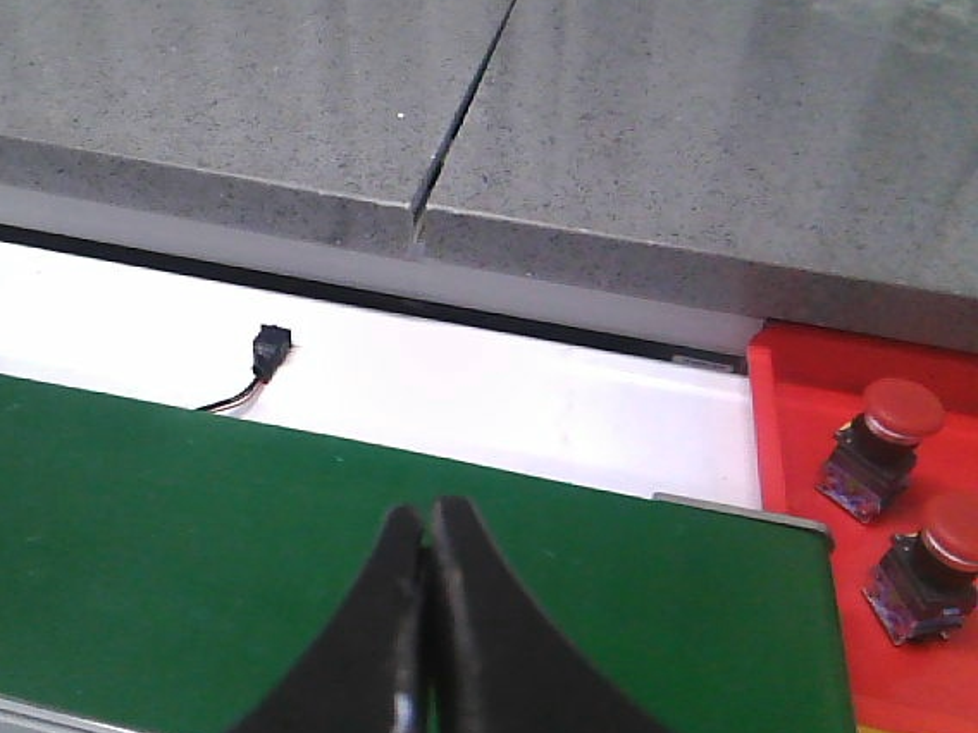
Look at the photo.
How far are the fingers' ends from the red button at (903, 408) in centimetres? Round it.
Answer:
My estimate: 38 centimeters.
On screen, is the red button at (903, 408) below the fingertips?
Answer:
Nope.
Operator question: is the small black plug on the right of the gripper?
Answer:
nope
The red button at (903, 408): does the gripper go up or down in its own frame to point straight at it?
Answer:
It's down.
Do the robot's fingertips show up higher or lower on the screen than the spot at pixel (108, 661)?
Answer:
The robot's fingertips are higher in the picture.
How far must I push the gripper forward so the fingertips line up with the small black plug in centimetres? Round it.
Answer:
40 centimeters or so.
